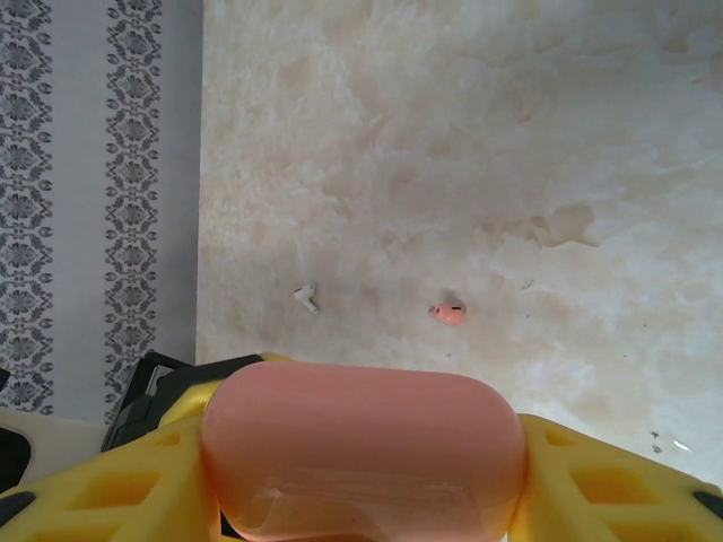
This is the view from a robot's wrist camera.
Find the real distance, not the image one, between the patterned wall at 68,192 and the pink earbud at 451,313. About 538 mm.
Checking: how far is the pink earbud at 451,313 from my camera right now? Roughly 333 mm.
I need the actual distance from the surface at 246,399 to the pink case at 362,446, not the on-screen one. I get 22 mm.
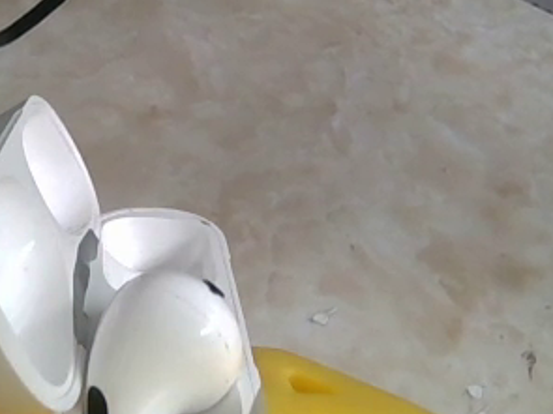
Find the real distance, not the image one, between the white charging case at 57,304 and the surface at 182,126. About 351 mm.
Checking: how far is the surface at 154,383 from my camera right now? Roughly 71 mm.
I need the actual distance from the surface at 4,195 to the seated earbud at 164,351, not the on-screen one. I get 23 mm.
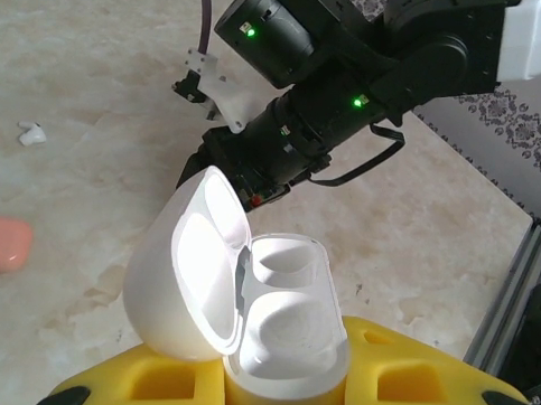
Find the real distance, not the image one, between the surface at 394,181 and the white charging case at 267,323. About 563 mm.
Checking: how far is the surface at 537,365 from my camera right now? Roughly 485 mm.
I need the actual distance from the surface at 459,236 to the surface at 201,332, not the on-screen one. I get 596 mm.
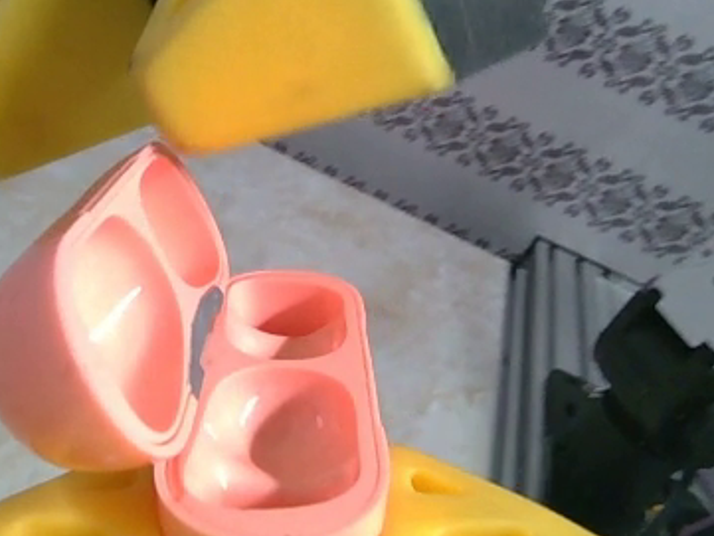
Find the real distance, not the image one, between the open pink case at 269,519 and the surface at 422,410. About 501 mm.
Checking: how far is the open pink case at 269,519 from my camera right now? Roughly 66 mm.
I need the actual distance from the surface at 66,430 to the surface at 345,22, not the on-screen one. I get 61 mm.
